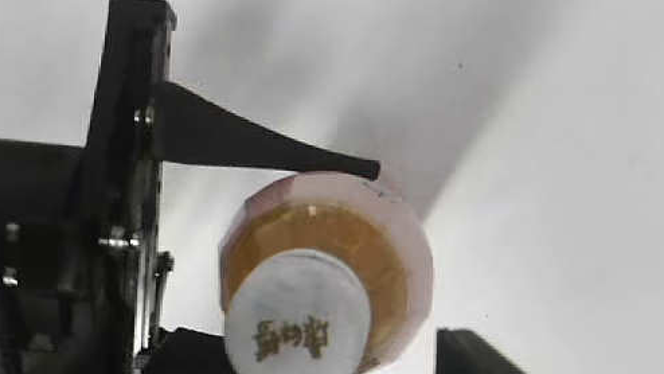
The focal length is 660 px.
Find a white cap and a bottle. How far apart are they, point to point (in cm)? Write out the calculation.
White cap: at (297, 320), depth ≈ 12.8 cm
Bottle: at (328, 275), depth ≈ 13.1 cm
Gap across the image ≈ 1.1 cm
Depth gap = 13.1 - 12.8 = 0.3 cm
Total distance = √(gap across the image² + depth gap²) = √(1.1² + 0.3²) = 1.1 cm
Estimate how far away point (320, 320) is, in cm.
12.7
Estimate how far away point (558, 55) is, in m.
0.311
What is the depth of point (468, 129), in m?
0.324
